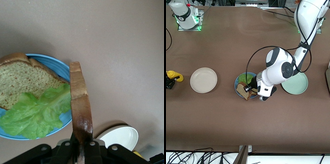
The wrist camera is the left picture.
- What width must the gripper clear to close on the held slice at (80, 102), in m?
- 0.017 m.
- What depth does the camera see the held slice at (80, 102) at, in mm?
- 123 mm.
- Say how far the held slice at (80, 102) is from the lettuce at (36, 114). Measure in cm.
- 18.3 cm.
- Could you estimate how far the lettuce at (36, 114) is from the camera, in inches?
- 10.5 in.
